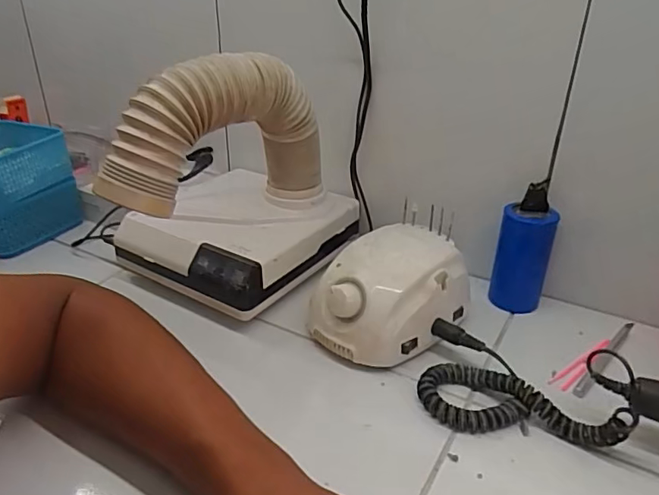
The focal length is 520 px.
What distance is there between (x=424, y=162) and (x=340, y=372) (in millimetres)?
324

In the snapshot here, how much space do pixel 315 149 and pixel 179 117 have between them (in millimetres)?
183

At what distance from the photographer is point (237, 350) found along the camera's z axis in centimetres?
48.9

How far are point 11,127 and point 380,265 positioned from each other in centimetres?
47.8

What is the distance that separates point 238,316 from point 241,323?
0.054ft

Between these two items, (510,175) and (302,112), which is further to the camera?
(510,175)

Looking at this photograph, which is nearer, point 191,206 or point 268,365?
point 268,365

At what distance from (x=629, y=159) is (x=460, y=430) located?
367 millimetres

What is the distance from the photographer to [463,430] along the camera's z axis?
0.395 meters

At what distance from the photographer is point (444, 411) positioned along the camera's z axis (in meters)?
0.402

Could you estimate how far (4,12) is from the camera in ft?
2.471

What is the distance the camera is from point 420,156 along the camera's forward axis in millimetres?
665

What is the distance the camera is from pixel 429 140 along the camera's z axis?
645 mm

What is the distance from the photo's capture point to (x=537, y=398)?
40.3 cm

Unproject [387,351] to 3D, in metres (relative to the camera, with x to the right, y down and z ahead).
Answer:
(0.048, 0.087, 0.438)

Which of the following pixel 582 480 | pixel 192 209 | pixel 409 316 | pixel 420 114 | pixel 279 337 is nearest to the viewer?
pixel 582 480

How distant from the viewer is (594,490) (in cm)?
35.5

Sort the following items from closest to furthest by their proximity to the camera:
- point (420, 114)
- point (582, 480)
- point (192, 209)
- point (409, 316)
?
point (582, 480) < point (409, 316) < point (192, 209) < point (420, 114)

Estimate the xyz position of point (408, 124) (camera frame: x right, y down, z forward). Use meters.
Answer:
(0.095, -0.148, 0.637)

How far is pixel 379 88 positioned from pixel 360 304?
0.933 feet

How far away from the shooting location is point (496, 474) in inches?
14.32

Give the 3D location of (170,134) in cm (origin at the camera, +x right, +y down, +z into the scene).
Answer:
(-11.8, -8.3, 37.9)

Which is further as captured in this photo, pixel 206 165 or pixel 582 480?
pixel 206 165
